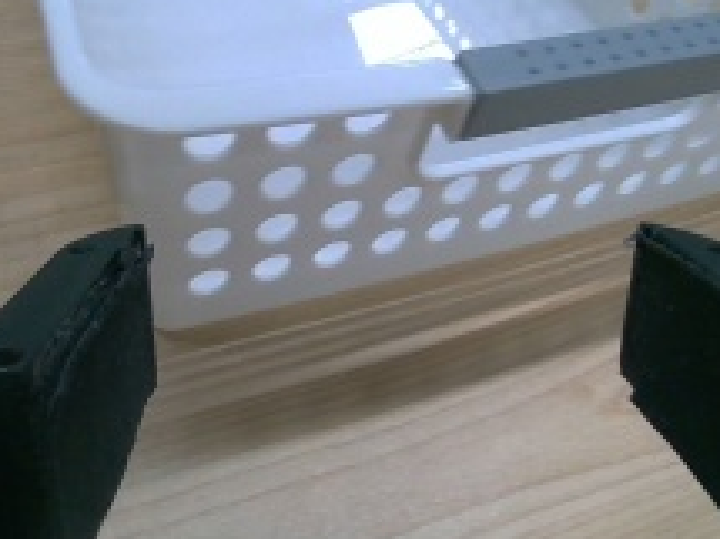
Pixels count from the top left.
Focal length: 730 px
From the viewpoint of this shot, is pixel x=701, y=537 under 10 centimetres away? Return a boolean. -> False
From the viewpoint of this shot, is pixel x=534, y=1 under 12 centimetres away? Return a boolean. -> False
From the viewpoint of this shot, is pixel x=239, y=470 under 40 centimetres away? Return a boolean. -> True
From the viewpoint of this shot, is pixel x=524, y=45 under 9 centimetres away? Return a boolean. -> False
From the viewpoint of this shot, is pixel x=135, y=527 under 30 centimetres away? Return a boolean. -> True
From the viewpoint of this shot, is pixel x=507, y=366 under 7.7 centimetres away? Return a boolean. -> False
